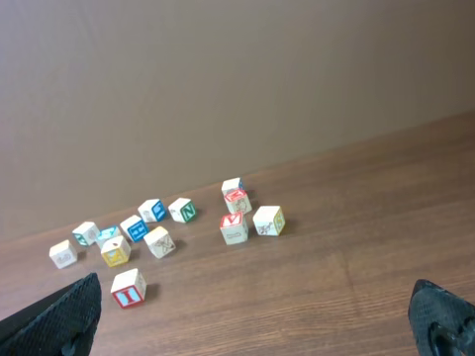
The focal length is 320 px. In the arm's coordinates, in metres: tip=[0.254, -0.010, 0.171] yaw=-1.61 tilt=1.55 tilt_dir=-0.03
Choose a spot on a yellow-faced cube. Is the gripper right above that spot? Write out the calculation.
Yellow-faced cube: pixel (116, 248)
Going straight down, the gripper lands: below the picture
Gap right in the picture: about -0.264 m
Gap up in the picture: about 0.310 m
Picture right, in the arm's axes = (cos(yaw), sin(yaw)) = (cos(-1.61), sin(-1.61)) = (-0.039, -0.999)
Picture up, in the arm's axes = (-sin(yaw), cos(yaw)) = (0.999, -0.039)
Move = gap right * picture right + gap up * picture up = -0.264 * (-0.039, -0.999) + 0.310 * (0.999, -0.039) = (0.320, 0.252) m
Target = tip + move = (0.254, -0.010) + (0.320, 0.252) = (0.574, 0.242) m
Length of the move = sqrt(0.320^2 + 0.252^2) = 0.407 m
Lined up (within 0.02 m)? 0.407 >= 0.02, so no
